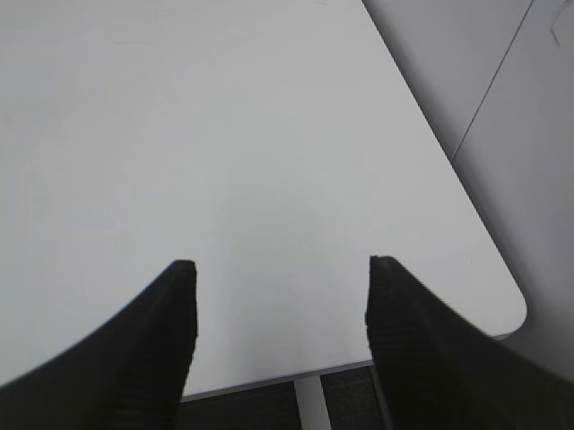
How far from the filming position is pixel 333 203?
0.410 meters

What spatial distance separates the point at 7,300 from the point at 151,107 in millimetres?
239

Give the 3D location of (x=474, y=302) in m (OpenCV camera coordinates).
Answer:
(0.148, 0.082, 0.352)

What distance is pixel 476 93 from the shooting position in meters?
0.404

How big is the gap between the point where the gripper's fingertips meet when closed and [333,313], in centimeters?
23.6

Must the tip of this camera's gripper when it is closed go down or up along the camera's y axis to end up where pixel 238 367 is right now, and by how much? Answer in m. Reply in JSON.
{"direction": "down", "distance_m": 0.097}

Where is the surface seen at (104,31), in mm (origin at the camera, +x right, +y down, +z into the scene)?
(-238, -215, 571)

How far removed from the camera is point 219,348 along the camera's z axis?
327 mm

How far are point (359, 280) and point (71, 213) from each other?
262 millimetres

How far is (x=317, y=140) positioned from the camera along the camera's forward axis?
46.0 centimetres

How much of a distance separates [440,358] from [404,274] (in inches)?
1.30

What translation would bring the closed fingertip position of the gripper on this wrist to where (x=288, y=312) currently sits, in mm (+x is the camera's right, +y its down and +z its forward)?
(1, 63, 224)

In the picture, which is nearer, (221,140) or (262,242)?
(262,242)

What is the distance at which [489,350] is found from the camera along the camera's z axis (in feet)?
0.248

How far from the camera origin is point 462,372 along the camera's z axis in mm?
69

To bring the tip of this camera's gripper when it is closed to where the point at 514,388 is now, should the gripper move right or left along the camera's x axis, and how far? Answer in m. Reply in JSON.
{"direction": "right", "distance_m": 0.034}

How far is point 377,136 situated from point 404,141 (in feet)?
0.092

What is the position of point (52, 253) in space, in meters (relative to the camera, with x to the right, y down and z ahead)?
(-0.199, 0.046, 0.373)

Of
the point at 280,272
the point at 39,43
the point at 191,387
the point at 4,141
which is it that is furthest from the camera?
the point at 39,43

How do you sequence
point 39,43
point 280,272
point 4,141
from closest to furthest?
point 280,272, point 4,141, point 39,43

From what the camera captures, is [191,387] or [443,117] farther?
[443,117]

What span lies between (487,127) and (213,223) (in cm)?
26.0

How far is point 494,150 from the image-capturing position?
1.281ft

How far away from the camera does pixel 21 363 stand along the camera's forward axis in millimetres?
317

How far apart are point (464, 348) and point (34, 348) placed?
33.9 centimetres

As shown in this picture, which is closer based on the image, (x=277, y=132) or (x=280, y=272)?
(x=280, y=272)

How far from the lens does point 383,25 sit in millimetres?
605
